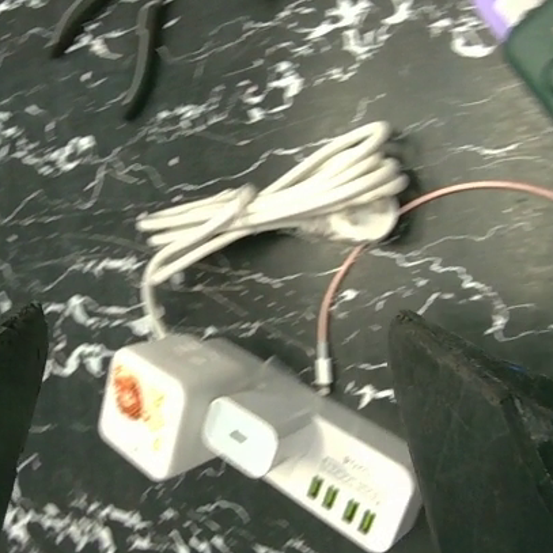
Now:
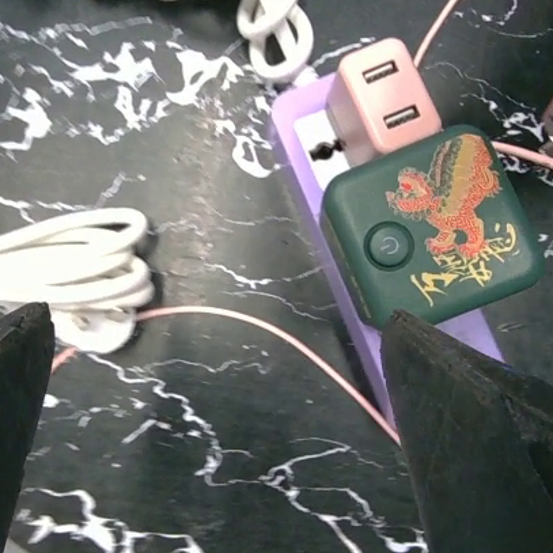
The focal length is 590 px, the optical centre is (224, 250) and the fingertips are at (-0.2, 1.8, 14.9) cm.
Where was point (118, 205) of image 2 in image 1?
[365, 124]
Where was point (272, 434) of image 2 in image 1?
out of view
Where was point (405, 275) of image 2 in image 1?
out of view
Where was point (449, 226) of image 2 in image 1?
out of view
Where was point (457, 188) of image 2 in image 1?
out of view
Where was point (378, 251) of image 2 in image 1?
out of view
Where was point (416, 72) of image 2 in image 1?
out of view
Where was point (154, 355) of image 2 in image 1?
[426, 238]
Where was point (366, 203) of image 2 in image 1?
[538, 44]
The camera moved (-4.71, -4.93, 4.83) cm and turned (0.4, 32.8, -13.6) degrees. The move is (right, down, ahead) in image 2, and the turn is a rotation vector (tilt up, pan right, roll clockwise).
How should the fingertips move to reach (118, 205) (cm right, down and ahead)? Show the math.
Match in image 1: (365, 124)
Lens distortion: small
Without the rotation = (365, 124) rotated by (-0.4, -32.8, 13.6) degrees = (47, 122)
Disparity in y = 122 - 205 = -83 px
Pixels from centre = 122 - 250 = -128 px
Depth = (focal length * move down - pixels from centre * move ahead) / disparity = (590 * (-4.93) - (-128) * 4.83) / (-83) = (-2908.7 - (-618.24)) / (-83) = -2290.46 / (-83) = 27.6 cm
Right of the camera = (x - centre x) * depth / focal length = (118 - 224) * 27.6 / 590 = -5.0 cm
Down from the camera = (y - centre y) * depth / focal length = (205 - 250) * 27.6 / 590 = -2.1 cm
Offset = (right, down, depth) - fingertips = (-5.0, -2.1, 27.6) - (-0.2, 1.8, 14.9) = (-4.8, -3.9, 12.7) cm
Between the fingers? no
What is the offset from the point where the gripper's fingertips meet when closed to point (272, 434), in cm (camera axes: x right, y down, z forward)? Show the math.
Match in image 1: out of view, so can't triangulate
Depth ~ 26.7 cm
Right of the camera = (x - centre x) * depth / focal length = (272 - 224) * 26.7 / 590 = 2.2 cm
Down from the camera = (y - centre y) * depth / focal length = (434 - 250) * 26.7 / 590 = 8.3 cm
Offset = (right, down, depth) - fingertips = (2.2, 8.3, 26.7) - (-0.2, 1.8, 14.9) = (2.4, 6.5, 11.8) cm
Between the fingers? no
